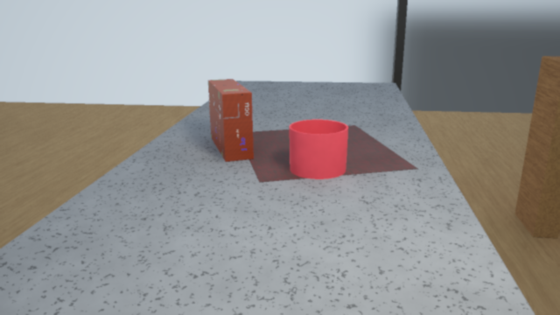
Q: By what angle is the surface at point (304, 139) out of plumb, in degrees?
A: 0
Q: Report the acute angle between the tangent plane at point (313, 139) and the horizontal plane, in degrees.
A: 89
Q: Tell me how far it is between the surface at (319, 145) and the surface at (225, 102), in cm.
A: 16
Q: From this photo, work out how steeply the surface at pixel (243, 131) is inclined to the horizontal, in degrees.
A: 90
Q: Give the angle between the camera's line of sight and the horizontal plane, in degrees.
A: 19
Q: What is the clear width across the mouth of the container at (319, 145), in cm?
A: 8
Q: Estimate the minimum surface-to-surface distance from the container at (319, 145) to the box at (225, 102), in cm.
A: 7
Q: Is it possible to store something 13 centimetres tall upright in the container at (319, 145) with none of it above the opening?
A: No
